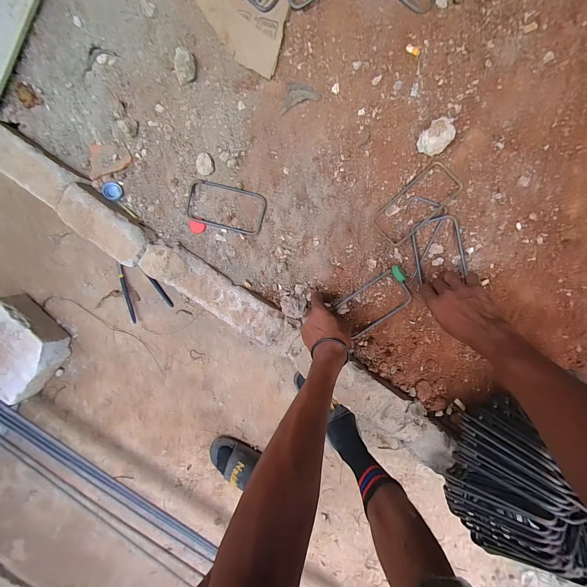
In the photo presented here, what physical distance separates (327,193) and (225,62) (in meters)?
0.29

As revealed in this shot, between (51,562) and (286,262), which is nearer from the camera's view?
(286,262)

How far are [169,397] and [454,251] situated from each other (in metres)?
0.79

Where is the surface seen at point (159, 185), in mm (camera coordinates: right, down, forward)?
(-256, -206, 526)

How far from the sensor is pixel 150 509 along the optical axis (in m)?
0.85

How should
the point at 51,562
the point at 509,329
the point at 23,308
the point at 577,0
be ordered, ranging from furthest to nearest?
1. the point at 51,562
2. the point at 23,308
3. the point at 577,0
4. the point at 509,329

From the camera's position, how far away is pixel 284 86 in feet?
1.58

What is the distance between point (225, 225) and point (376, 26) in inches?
16.29

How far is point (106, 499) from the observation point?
0.85m

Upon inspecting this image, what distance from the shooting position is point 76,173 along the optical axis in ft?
1.69

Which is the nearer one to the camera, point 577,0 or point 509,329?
point 509,329

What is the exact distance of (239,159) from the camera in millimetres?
504

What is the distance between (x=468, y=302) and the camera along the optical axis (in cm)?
39.9

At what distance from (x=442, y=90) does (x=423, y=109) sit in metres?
0.04

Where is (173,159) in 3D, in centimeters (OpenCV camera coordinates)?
(-22.6, -25.2, 51.7)

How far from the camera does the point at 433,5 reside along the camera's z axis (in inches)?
17.52

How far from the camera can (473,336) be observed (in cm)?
37.8

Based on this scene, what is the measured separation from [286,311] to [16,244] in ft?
2.49

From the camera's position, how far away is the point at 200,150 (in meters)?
0.51

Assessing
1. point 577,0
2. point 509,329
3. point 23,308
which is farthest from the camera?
point 23,308

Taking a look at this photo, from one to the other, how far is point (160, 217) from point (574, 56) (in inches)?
29.41

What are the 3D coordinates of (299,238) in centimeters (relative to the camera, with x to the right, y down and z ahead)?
(1.1, -10.3, 51.5)

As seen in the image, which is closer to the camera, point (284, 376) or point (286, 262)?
point (286, 262)
